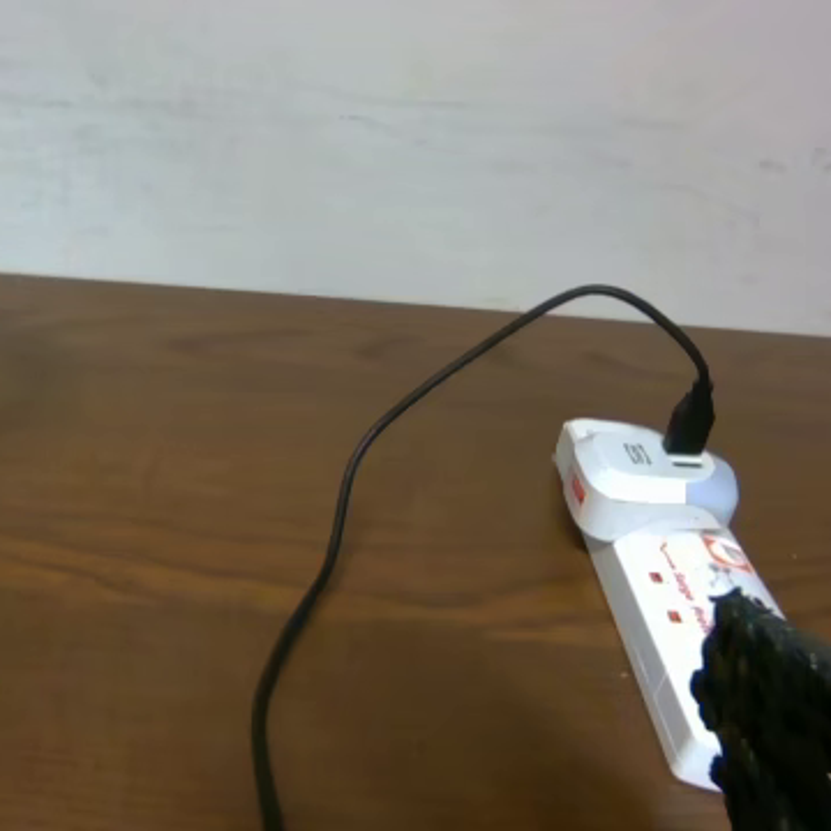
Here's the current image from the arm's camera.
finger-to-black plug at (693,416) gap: 28.8cm
